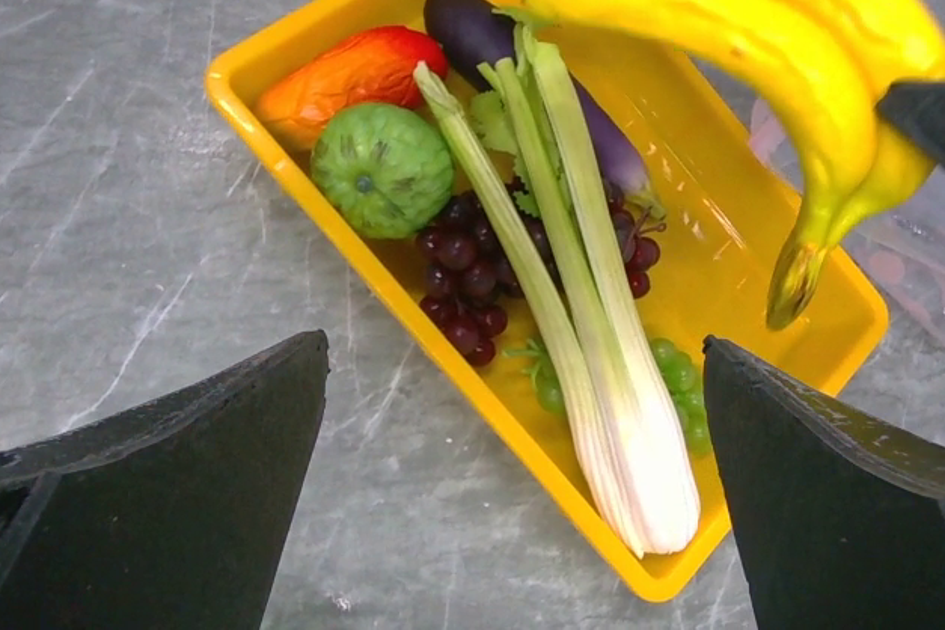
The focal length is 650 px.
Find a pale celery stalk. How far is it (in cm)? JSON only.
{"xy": [645, 415], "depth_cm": 34.7}
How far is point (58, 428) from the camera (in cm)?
33.2
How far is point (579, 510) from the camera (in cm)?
34.2
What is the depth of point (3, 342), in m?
0.33
